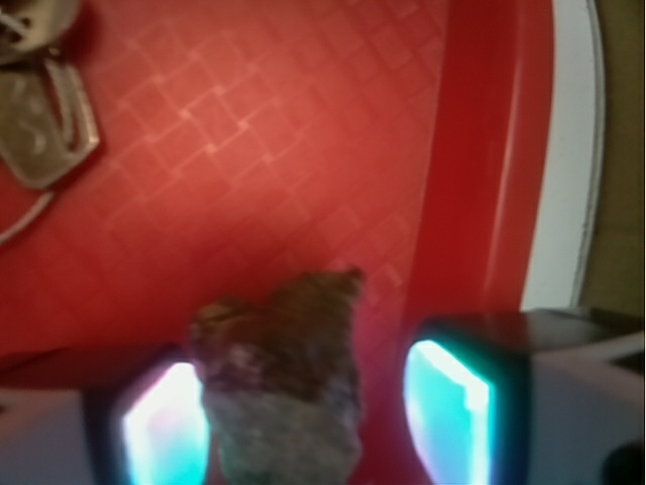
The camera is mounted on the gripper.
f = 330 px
How far is it from pixel (559, 252) over to pixel (599, 224)? Measure in cm. 1.9 cm
Give me the depth of pixel (559, 252). Measure in cm. 10.1 cm
Quick one: depth of pixel (574, 88)? Measure in cm. 9.5 cm
please estimate depth for pixel (580, 298)
Measure in cm. 10.5 cm
Pixel (501, 249) or pixel (599, 224): which one is farther away from the camera? pixel (599, 224)
Camera-to-pixel (583, 181) range? Measure in cm. 10.0 cm
